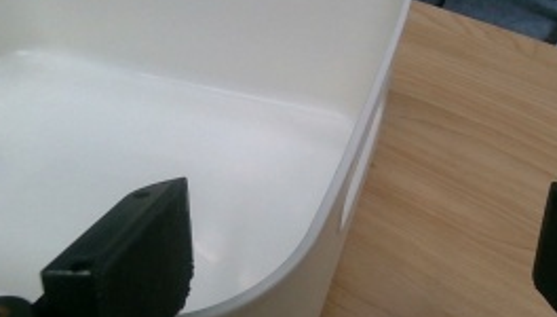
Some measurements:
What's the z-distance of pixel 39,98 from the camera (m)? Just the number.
0.29
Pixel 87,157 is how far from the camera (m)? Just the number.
0.26
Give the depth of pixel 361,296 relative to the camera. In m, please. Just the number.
0.19
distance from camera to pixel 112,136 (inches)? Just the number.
11
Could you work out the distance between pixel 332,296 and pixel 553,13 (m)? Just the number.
1.79
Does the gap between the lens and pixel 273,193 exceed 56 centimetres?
No.
